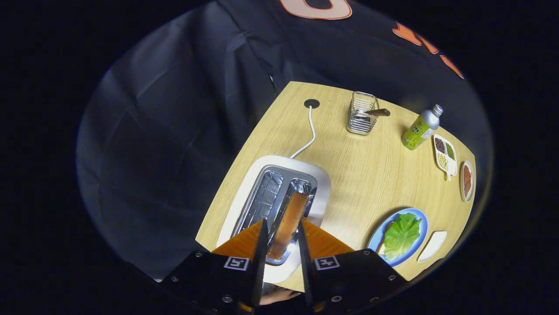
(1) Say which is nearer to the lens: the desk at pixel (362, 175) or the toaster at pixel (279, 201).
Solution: the toaster
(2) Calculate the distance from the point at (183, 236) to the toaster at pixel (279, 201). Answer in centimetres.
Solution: 74.2 centimetres
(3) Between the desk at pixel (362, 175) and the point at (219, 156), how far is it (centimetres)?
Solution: 69.8 centimetres
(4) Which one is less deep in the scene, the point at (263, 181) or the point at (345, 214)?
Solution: the point at (263, 181)
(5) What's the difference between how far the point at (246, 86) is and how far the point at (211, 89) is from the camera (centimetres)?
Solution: 13.1 centimetres
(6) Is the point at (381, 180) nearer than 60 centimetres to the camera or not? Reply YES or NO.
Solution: YES
